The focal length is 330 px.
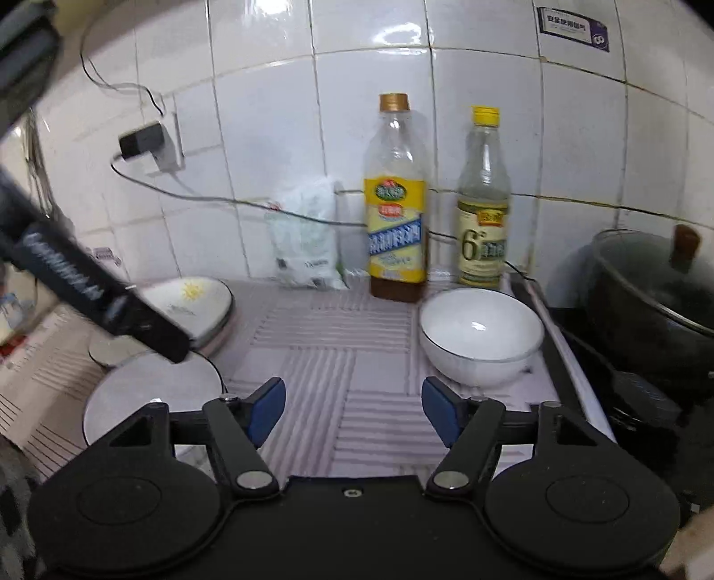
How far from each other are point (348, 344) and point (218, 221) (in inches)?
11.71

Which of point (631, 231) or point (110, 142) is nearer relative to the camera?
point (631, 231)

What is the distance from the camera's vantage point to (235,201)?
1.514 feet

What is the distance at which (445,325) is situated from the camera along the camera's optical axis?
317 millimetres

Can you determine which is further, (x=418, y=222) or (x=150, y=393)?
(x=418, y=222)

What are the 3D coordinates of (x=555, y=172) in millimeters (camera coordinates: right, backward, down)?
(281, -369, -188)

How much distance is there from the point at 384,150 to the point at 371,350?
22.4 centimetres

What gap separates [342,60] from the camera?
335mm

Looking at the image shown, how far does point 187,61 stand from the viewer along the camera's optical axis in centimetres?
34.0

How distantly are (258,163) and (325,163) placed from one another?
0.318 feet

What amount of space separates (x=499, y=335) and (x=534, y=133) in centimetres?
27.9

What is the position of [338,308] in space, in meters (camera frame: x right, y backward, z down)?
(-0.018, -0.424, 0.000)

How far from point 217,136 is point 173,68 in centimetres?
14.7

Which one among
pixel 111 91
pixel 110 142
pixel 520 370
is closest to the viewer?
pixel 520 370

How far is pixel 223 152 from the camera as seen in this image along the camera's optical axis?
420mm

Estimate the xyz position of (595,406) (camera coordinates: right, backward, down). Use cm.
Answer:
(22.9, -24.2, 9.3)

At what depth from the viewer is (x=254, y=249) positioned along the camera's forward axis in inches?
19.73

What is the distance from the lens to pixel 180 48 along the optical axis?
0.33m

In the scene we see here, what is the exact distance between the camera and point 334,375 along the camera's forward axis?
0.32m

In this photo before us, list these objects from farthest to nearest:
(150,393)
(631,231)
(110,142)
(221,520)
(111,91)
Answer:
(110,142)
(111,91)
(631,231)
(150,393)
(221,520)

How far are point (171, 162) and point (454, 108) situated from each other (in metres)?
0.42

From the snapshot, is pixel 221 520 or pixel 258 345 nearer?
pixel 221 520

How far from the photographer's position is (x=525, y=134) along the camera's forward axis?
0.35 m
